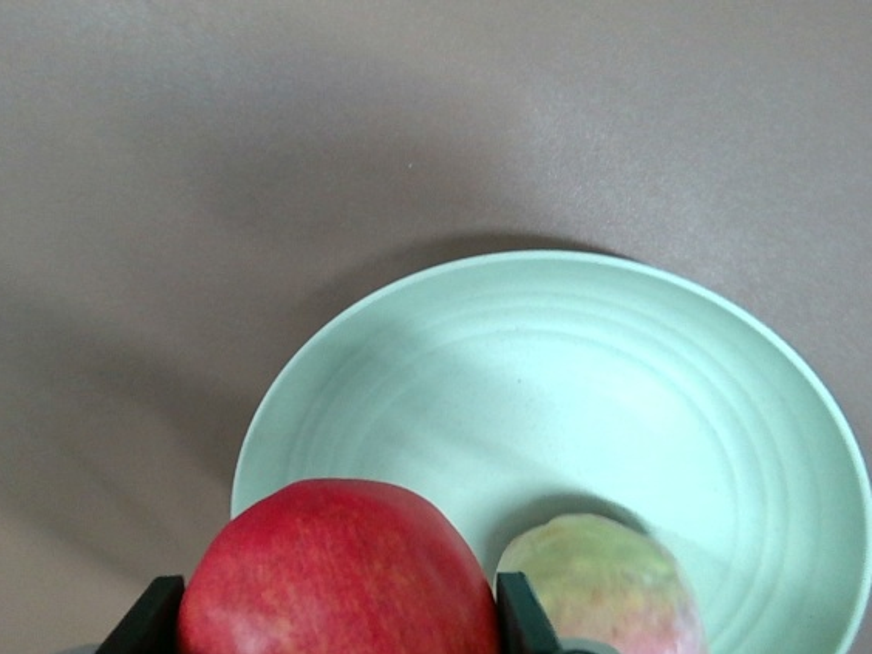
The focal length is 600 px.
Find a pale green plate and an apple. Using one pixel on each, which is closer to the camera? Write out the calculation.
Pale green plate: at (523, 387), depth ≈ 21.9 cm
Apple: at (337, 619), depth ≈ 11.8 cm
Depths: 11.8 < 21.9
Closer to the camera: apple
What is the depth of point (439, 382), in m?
0.224
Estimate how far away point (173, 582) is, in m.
0.146
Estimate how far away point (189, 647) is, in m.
0.125
